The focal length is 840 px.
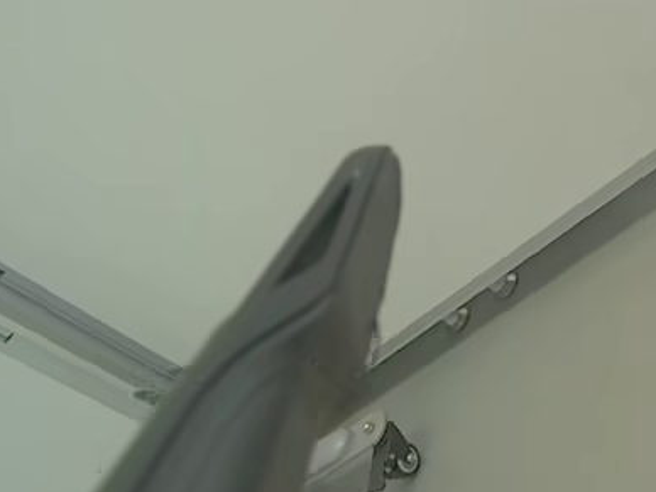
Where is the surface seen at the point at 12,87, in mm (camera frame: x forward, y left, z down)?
(925, 315, -166)

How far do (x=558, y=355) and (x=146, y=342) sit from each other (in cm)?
52.9

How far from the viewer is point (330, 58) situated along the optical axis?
83.3 centimetres

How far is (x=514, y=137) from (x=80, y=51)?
1.456 feet

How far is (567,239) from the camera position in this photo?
3.341 feet

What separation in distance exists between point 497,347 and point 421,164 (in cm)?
26.9

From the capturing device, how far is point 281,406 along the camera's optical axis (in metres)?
0.082

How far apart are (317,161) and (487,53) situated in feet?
0.742

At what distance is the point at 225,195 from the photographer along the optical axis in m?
0.976

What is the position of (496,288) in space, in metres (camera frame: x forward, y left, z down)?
(1.080, -0.216, 0.057)

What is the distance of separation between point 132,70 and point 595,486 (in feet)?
1.981

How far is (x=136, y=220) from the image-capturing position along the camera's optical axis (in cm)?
102.1

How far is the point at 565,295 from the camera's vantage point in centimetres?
96.3

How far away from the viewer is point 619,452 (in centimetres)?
76.8

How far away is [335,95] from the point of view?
861 millimetres

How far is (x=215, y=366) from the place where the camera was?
0.085 m

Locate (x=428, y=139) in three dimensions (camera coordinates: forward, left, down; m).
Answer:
(0.877, -0.104, -0.111)
